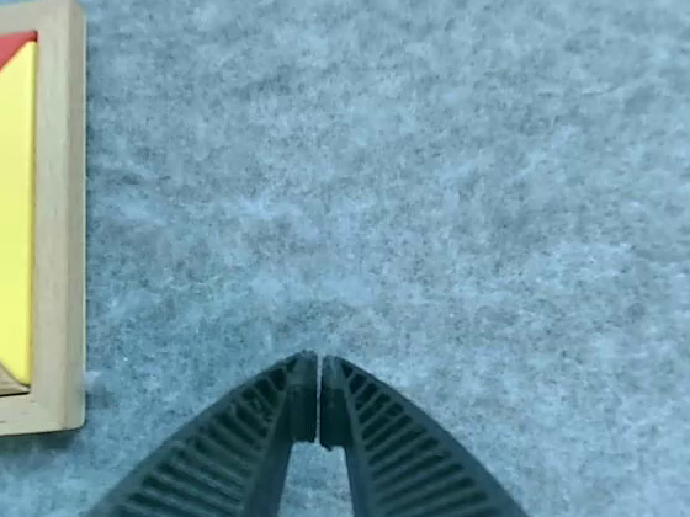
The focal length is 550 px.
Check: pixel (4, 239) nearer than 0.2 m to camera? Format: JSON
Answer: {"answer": true}
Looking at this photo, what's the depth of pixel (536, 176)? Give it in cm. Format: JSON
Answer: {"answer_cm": 14.2}
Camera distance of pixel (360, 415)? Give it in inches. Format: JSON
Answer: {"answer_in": 4.1}
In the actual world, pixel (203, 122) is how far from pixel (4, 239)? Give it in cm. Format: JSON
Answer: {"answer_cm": 5.9}
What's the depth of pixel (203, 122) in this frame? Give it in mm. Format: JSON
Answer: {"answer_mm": 155}
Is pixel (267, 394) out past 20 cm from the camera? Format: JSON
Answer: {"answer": false}
